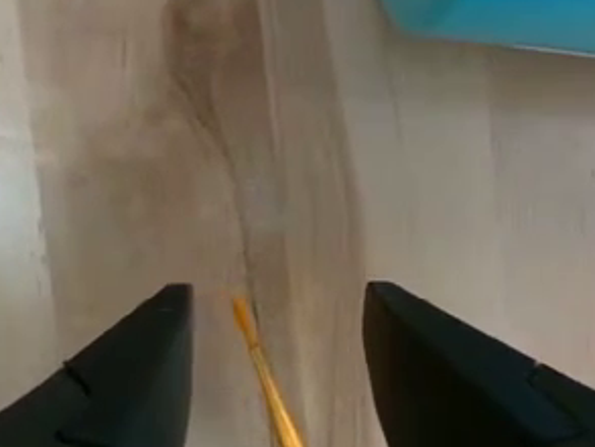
The actual distance between pixel (35, 405) and the brush at (275, 403) is close to 0.07m.
In the real scene, pixel (437, 72) and pixel (242, 421) are separated by 0.08m, point to point.
From the viewpoint of this photo, the brush at (275, 403) is 0.13m away.
From the lens, pixel (242, 421) is about 0.13m away.
The range from the camera to pixel (514, 37) is 0.11m.
